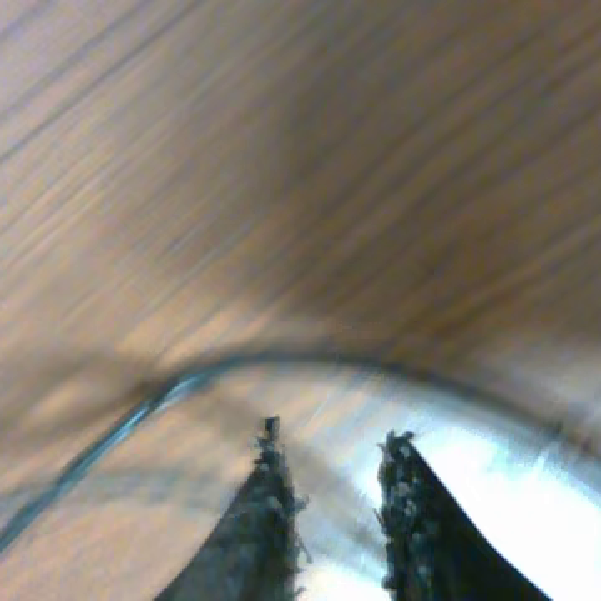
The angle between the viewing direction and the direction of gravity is 19 deg.
